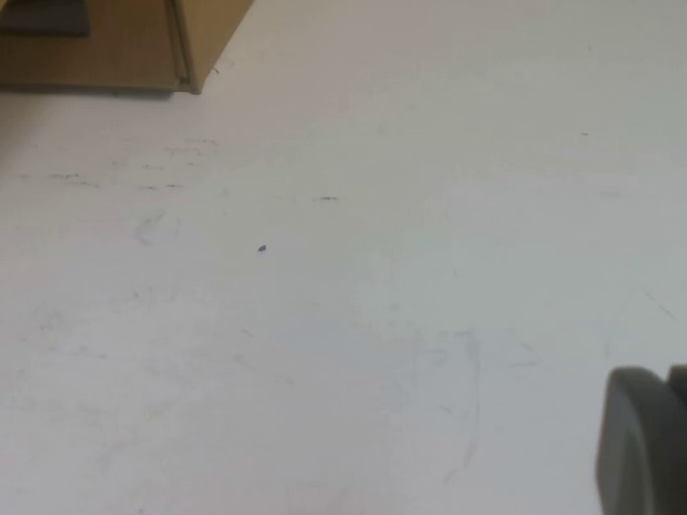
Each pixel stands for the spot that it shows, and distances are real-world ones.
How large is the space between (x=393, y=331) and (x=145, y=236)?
5.13 inches

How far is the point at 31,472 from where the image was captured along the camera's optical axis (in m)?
0.266

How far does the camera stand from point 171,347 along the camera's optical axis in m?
0.310

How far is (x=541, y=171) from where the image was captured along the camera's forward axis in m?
0.398

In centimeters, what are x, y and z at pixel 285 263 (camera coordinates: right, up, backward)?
(-2.6, -0.3, -34.7)

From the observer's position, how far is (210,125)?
44.5cm

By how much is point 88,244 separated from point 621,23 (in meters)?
0.379

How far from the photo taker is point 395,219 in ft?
1.213

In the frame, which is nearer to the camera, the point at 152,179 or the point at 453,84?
the point at 152,179

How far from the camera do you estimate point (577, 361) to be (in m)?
0.296

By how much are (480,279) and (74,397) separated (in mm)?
170

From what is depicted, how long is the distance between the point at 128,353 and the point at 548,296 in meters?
0.172

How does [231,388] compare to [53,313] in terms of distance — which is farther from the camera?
[53,313]

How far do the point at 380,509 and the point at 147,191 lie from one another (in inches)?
8.49

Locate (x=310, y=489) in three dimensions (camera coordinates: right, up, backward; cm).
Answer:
(-1.1, -7.7, -25.6)

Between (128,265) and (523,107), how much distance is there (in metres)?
0.239

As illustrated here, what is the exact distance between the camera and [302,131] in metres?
0.437

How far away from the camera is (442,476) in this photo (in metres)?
0.258

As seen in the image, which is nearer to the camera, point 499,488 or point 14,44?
point 499,488

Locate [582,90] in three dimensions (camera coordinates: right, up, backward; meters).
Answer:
(0.140, 0.098, -0.463)

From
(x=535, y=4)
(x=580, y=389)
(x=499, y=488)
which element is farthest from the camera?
(x=535, y=4)

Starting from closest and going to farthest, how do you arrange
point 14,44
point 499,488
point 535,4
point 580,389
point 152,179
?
point 499,488
point 580,389
point 152,179
point 14,44
point 535,4

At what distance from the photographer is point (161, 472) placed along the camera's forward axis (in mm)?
264
